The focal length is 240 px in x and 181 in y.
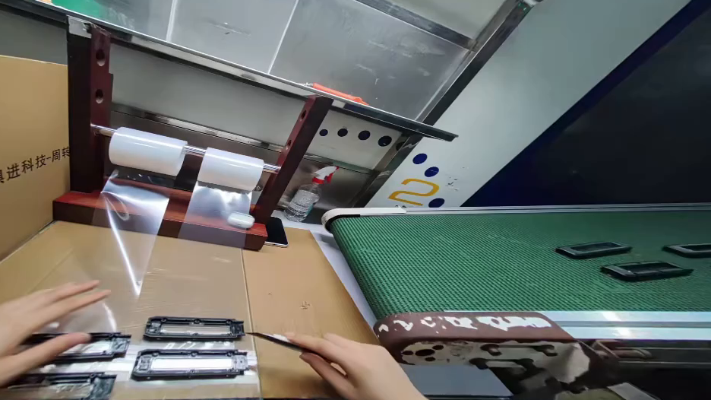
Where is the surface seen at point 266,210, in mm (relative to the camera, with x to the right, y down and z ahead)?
(-176, 30, 470)

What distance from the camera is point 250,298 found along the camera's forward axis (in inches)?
13.83

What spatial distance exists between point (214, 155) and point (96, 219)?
244mm

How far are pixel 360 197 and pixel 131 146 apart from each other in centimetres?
65.8

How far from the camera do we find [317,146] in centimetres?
68.6

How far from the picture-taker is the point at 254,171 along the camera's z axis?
1.343 ft

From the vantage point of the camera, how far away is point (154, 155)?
311 mm

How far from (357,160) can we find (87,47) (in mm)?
664

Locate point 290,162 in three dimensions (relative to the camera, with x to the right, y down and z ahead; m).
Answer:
(-0.115, -0.093, 0.436)

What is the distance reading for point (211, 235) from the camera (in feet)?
1.266

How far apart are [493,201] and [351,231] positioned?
2.353 ft

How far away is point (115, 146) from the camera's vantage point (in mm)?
271

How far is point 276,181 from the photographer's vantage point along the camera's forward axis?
1.459 ft

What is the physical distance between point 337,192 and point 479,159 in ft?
1.479

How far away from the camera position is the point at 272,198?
0.456 m

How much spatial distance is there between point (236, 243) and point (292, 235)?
8.61 inches

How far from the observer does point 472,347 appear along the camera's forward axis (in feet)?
1.176

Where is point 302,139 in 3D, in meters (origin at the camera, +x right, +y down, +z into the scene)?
(-0.089, -0.142, 0.419)
